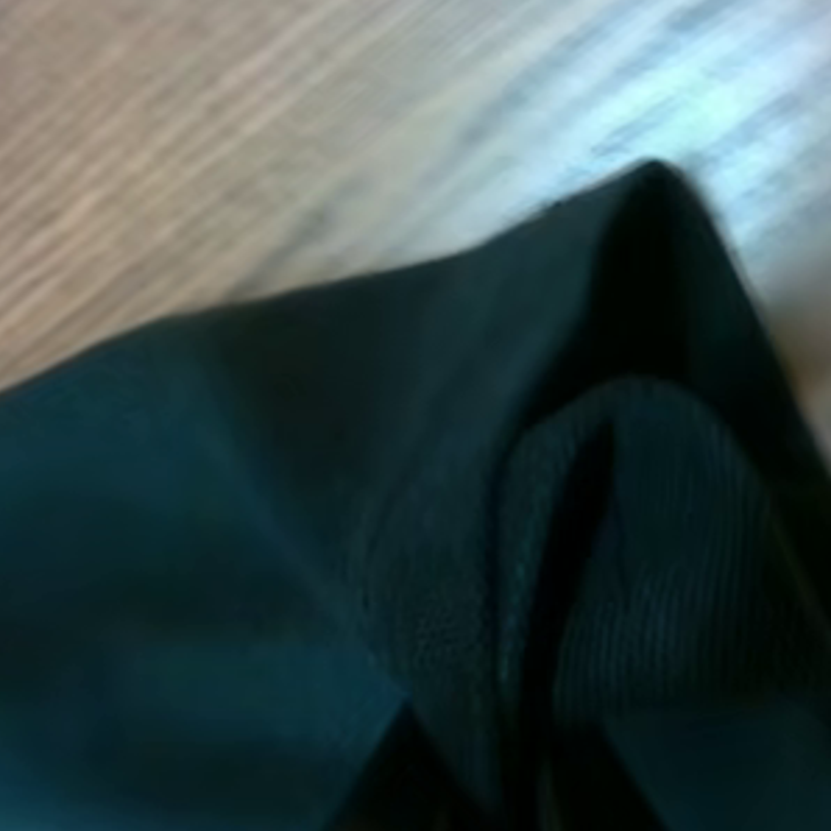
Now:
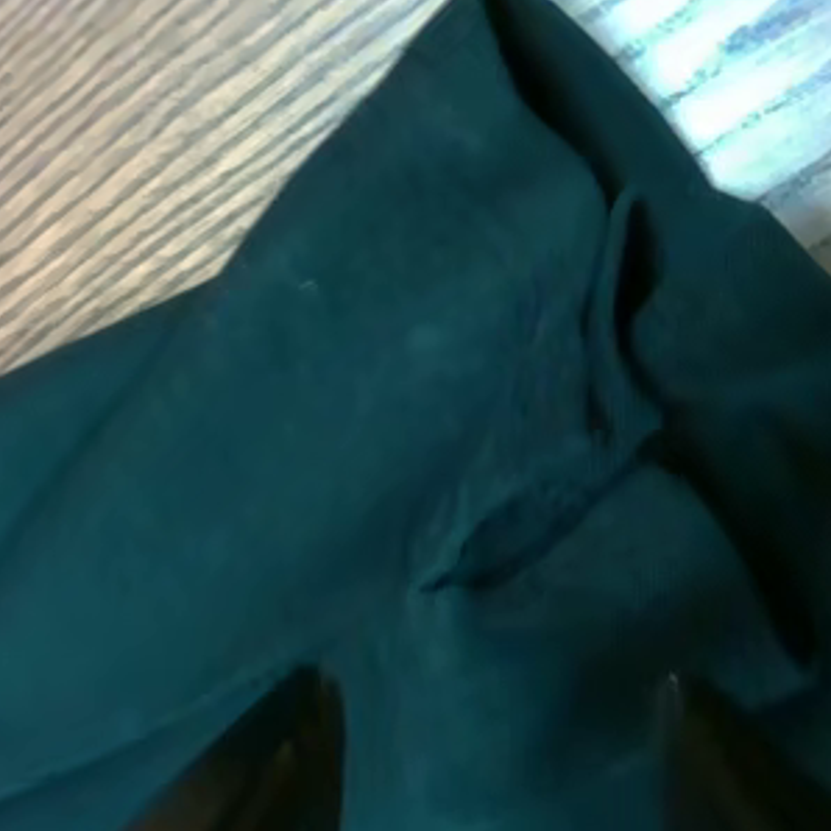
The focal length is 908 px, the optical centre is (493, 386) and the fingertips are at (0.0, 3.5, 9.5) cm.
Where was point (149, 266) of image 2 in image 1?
[179, 223]
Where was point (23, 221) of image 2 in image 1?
[69, 184]
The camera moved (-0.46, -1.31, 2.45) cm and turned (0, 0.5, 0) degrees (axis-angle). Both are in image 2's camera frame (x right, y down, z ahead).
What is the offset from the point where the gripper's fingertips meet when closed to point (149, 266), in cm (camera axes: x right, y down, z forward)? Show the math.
In image 1: (179, 223)
Lens distortion: small
With the camera's turn undone = (179, 223) rotated by (0, -0.5, 0) degrees = (170, 223)
Shift in y = 223 - 266 = -43 px
Pixels from centre = 223 - 386 = -163 px
Depth = (focal length × move down - pixels from centre × move ahead) / shift = (908 × (-1.31) - (-163) × 2.45) / (-43) = (-1189.48 - (-399.35)) / (-43) = -790.13 / (-43) = 18.4 cm
Right of the camera = (x - centre x) × depth / focal length = (149 - 493) × 18.4 / 908 = -7.0 cm
Down from the camera = (y - centre y) × depth / focal length = (266 - 386) × 18.4 / 908 = -2.4 cm
From the fingertips = (right, down, depth) - fingertips = (-7.0, -2.4, 18.4) - (0.0, 3.5, 9.5) = (-7.0, -5.9, 8.9) cm
Between the fingers? no
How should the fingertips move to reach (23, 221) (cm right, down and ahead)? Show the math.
In image 1: (69, 184)
Lens distortion: small
With the camera's turn undone = (69, 184) rotated by (0, -0.5, 0) degrees = (59, 183)
Shift in y = 183 - 221 = -38 px
Pixels from centre = 183 - 386 = -203 px
Depth = (focal length × move down - pixels from centre × move ahead) / shift = (908 × (-1.31) - (-203) × 2.45) / (-38) = (-1189.48 - (-497.35)) / (-38) = -692.13 / (-38) = 18.2 cm
Right of the camera = (x - centre x) × depth / focal length = (23 - 493) × 18.2 / 908 = -9.4 cm
Down from the camera = (y - centre y) × depth / focal length = (221 - 386) × 18.2 / 908 = -3.3 cm
From the fingertips = (right, down, depth) - fingertips = (-9.4, -3.3, 18.2) - (0.0, 3.5, 9.5) = (-9.4, -6.8, 8.7) cm
Between the fingers? no
